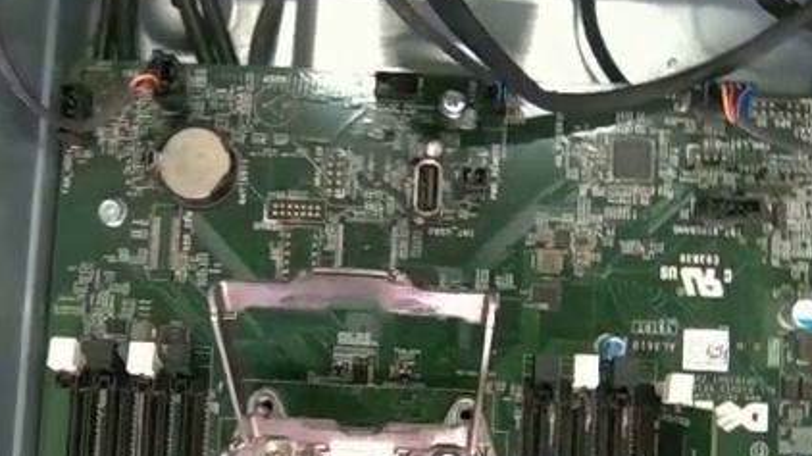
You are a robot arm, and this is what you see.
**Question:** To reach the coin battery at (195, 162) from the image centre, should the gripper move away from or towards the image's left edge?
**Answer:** Towards.

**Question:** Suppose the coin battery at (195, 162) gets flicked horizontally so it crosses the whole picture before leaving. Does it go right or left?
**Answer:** Right.

